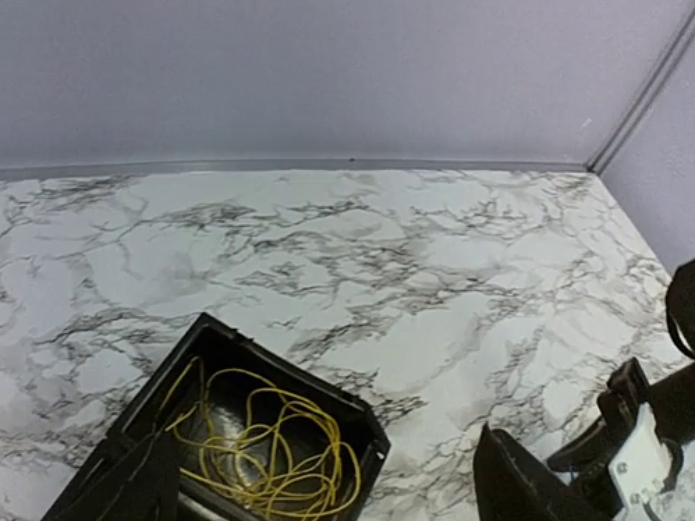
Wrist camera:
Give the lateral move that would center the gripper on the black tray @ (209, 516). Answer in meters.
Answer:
0.070 meters left
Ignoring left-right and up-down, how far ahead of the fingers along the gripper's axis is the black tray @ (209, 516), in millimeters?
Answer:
81 millimeters
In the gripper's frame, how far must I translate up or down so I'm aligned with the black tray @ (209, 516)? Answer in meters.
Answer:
0.179 meters down
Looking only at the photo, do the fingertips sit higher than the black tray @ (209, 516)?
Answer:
yes
